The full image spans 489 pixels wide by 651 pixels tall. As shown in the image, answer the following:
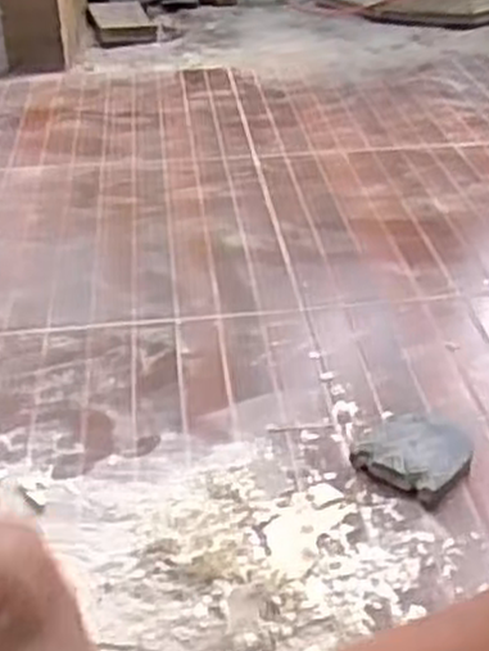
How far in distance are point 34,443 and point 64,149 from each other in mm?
690

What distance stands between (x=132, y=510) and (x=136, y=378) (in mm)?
169

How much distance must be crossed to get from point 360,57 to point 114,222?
2.810 ft

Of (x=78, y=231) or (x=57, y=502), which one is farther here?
(x=78, y=231)

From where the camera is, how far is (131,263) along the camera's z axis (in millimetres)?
1015

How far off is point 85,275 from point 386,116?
25.81 inches

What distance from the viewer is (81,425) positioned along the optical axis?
77.1 cm

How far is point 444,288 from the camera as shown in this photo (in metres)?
0.967

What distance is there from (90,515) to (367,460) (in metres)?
0.205

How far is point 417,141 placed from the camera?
1.354 m

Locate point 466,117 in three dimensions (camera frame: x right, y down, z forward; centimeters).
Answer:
(34.9, -32.7, 142.5)

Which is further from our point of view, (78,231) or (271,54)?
(271,54)

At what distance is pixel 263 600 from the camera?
59.5cm

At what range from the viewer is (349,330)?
2.890 feet

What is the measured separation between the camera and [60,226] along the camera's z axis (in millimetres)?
1113

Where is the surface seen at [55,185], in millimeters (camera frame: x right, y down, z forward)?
(-244, -182, 1220)

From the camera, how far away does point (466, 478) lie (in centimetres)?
69.1

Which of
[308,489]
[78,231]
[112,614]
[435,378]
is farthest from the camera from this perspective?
[78,231]

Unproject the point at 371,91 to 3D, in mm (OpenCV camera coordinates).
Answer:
(213, -393, 1534)

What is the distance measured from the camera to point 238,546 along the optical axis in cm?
64.3

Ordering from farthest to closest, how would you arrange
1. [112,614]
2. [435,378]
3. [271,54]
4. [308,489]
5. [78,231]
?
[271,54] → [78,231] → [435,378] → [308,489] → [112,614]

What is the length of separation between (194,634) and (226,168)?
2.578 feet

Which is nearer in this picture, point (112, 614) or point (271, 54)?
point (112, 614)
